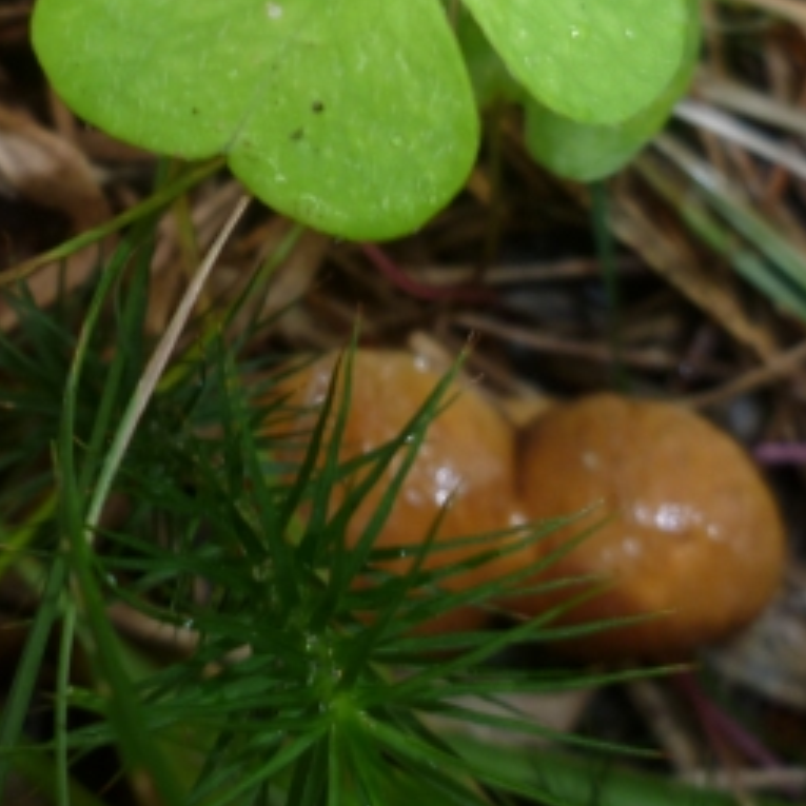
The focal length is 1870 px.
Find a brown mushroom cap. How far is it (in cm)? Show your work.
Pixel: (649, 526)
Endpoints: (551, 412), (738, 627)
Apparent size = sqrt((738 - 551)^2 + (627 - 412)^2) = 285 px
True size ≈ 1.9 cm
Depth = focal length * true size / apparent size = 1870 * 1.9 / 285 = 12.5 cm
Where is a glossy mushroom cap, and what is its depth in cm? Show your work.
Pixel: (440, 459)
Endpoints: (355, 355), (504, 567)
Apparent size = sqrt((504 - 355)^2 + (567 - 355)^2) = 259 px
True size ≈ 1.7 cm
Depth = focal length * true size / apparent size = 1870 * 1.7 / 259 = 12.3 cm
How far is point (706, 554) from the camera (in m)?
0.124
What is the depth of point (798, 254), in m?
0.146
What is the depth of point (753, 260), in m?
0.146
